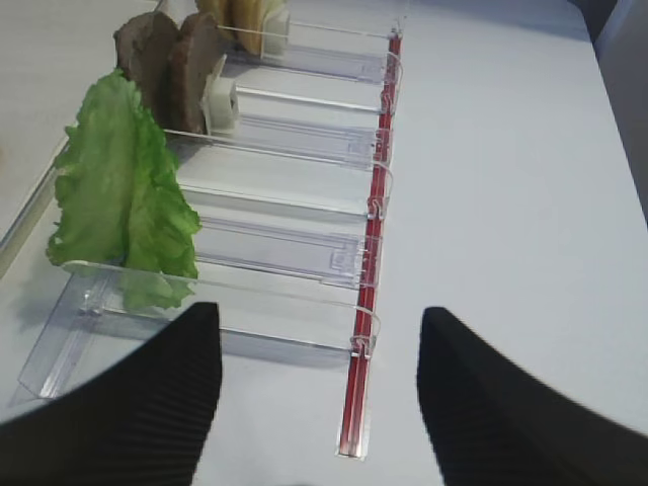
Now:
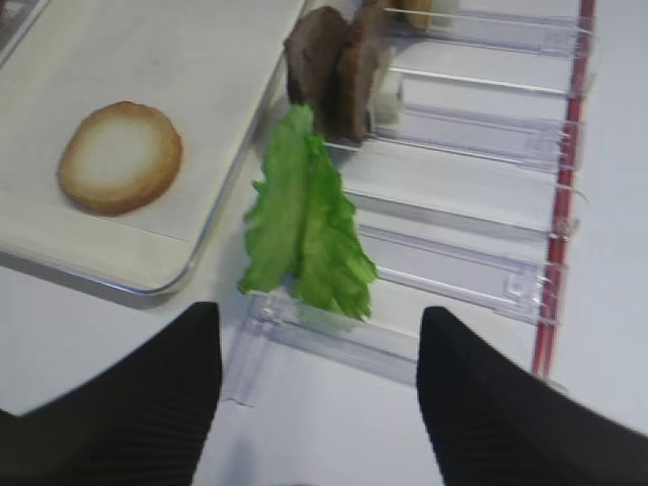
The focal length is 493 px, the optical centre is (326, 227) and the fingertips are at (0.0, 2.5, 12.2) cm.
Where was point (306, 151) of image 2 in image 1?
[130, 117]
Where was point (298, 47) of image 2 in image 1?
[128, 38]
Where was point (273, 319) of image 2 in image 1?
[95, 311]
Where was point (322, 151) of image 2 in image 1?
[146, 115]
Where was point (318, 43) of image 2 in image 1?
[149, 40]
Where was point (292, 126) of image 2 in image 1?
[113, 87]
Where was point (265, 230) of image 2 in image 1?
[81, 185]
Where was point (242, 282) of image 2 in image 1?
[53, 243]
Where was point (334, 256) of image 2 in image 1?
[158, 218]
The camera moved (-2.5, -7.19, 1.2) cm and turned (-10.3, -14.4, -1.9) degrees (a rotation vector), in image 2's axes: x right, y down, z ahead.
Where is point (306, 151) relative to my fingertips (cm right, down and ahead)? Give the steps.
Match in image 1: (130, 117)
Lens distortion: small
Without the rotation = (130, 117) rotated by (10.3, 14.4, 1.9) degrees = (261, 25)
Shift in y = 25 - 151 = -126 px
Pixels from centre = 25 - 227 = -202 px
Depth = (focal length · move down - pixels from centre · move ahead) / shift = (493 · (-7.19) - (-202) · 1.2) / (-126) = (-3544.67 - (-242.4)) / (-126) = -3302.27 / (-126) = 26.2 cm
Right of the camera = (x - centre x) · depth / focal length = (306 - 326) · 26.2 / 493 = -1.1 cm
Down from the camera = (y - centre y) · depth / focal length = (151 - 227) · 26.2 / 493 = -4.0 cm
Offset = (right, down, depth) - fingertips = (-1.1, -4.0, 26.2) - (0.0, 2.5, 12.2) = (-1.1, -6.5, 14.0) cm
Would closing now pinch that exact spot? no
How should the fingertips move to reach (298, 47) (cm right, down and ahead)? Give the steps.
Match in image 1: (128, 38)
Lens distortion: small
Without the rotation = (128, 38) rotated by (10.3, 14.4, 1.9) degrees = (258, -60)
Shift in y = -60 - 47 = -107 px
Pixels from centre = -60 - 227 = -287 px
Depth = (focal length · move down - pixels from centre · move ahead) / shift = (493 · (-7.19) - (-287) · 1.2) / (-107) = (-3544.67 - (-344.4)) / (-107) = -3200.27 / (-107) = 29.9 cm
Right of the camera = (x - centre x) · depth / focal length = (298 - 326) · 29.9 / 493 = -1.7 cm
Down from the camera = (y - centre y) · depth / focal length = (47 - 227) · 29.9 / 493 = -10.9 cm
Offset = (right, down, depth) - fingertips = (-1.7, -10.9, 29.9) - (0.0, 2.5, 12.2) = (-1.7, -13.4, 17.7) cm
Would closing now pinch that exact spot? no
